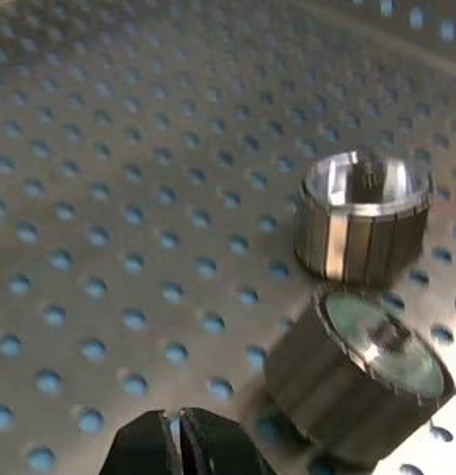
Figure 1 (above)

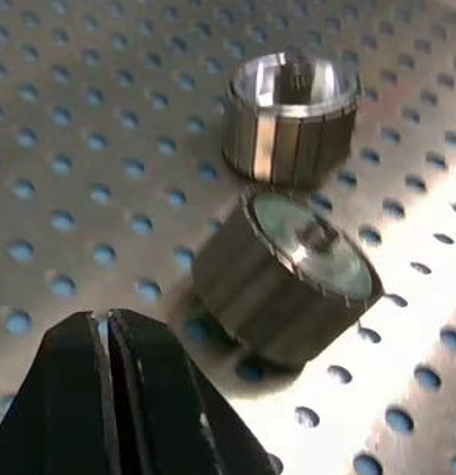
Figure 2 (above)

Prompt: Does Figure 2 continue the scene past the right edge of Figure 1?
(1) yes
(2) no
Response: 1

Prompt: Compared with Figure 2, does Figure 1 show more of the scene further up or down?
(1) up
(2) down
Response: 1

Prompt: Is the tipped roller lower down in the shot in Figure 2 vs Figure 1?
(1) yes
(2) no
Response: 2

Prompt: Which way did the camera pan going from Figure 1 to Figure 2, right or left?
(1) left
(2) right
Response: 2

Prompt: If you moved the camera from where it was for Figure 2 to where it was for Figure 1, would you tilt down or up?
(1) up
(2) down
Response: 1

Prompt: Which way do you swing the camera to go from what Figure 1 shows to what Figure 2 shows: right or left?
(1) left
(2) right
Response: 2

